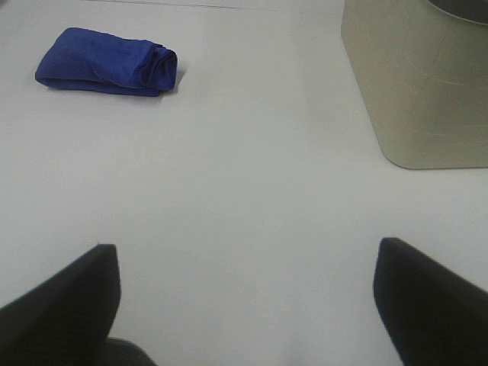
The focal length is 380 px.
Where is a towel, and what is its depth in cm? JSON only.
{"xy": [107, 62], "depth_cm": 49.9}
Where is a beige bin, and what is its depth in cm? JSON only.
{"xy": [415, 85], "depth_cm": 34.8}
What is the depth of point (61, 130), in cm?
48.3
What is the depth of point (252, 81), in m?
0.541
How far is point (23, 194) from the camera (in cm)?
42.3
